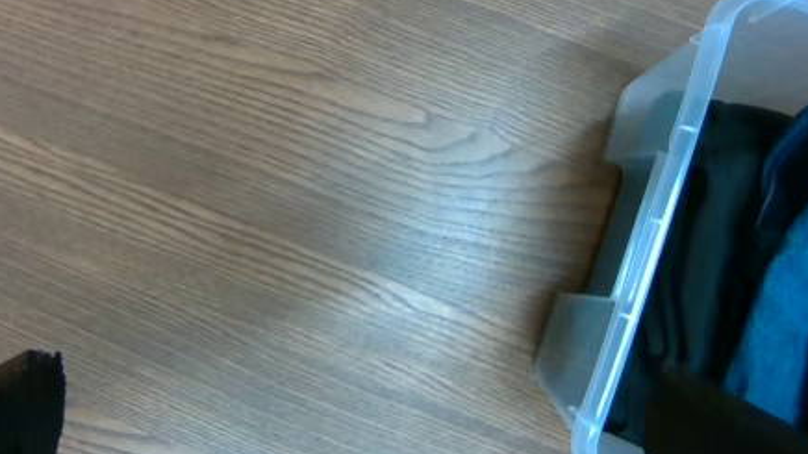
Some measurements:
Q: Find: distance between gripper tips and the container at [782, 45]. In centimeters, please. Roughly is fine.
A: 37
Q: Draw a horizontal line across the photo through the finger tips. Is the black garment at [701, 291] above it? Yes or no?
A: yes
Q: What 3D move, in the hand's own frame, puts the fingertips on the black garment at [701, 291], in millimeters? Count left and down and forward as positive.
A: [-189, 127, 192]
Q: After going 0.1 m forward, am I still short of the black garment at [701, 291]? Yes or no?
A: yes
